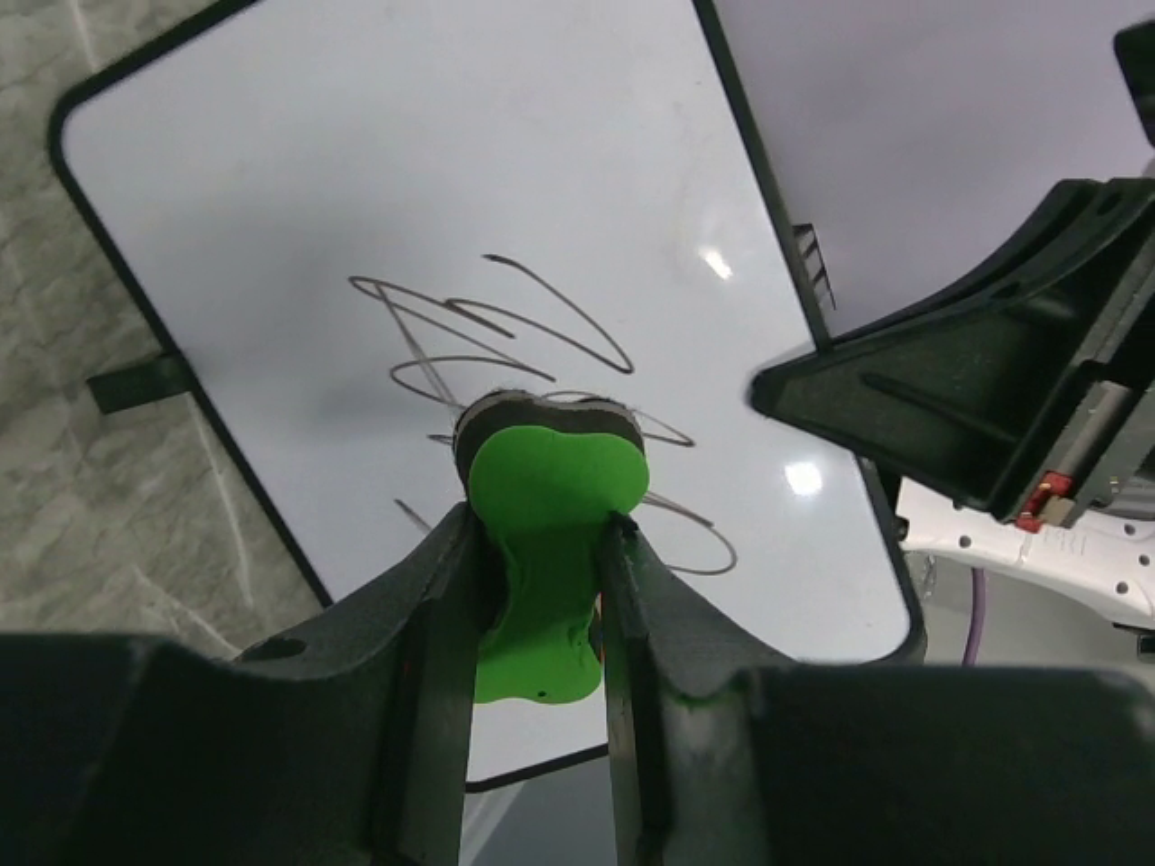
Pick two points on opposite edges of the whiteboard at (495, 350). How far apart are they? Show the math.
Real span: about 20.7 cm
Opposite edges: (236, 444), (778, 249)
Apparent span = sqrt((778 - 236)^2 + (444 - 249)^2) = 576 px
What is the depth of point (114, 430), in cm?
25.4
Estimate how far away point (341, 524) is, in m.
0.272
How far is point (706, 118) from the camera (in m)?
0.214
